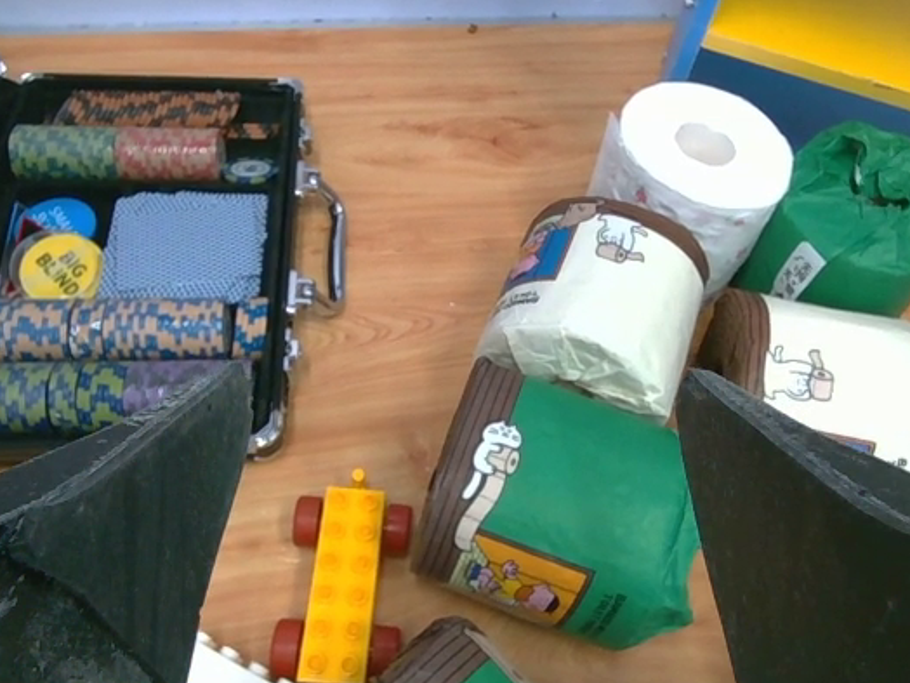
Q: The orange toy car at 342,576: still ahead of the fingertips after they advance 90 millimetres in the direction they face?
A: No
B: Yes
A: A
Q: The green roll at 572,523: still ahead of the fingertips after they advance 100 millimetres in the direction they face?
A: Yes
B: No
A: B
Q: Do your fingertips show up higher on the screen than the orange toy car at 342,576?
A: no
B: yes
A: B
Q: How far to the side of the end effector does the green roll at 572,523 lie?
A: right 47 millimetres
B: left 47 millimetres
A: A
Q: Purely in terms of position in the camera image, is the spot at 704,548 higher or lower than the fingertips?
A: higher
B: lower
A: B
